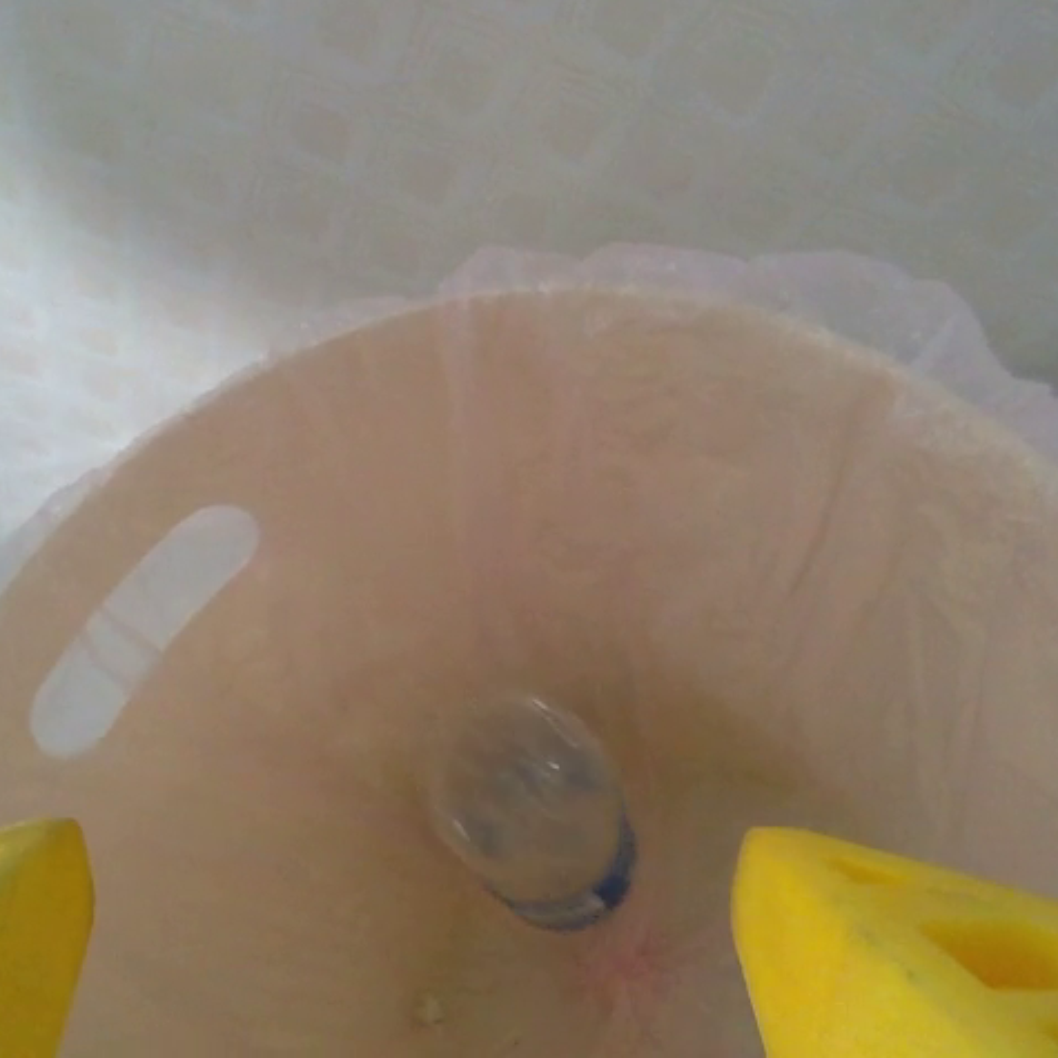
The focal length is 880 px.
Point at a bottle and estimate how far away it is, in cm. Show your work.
Pixel: (524, 789)
Opposite edges: (458, 721), (622, 900)
Span in pixels = sqrt((622 - 458)**2 + (900 - 721)**2) = 243 px
True span ~ 8.8 cm
Distance from the camera = focal length * true span / span in pixels = 880 * 8.8 / 243 = 31.9 cm
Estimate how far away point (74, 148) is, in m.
0.385
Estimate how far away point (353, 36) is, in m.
0.327
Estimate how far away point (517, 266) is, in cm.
20.9
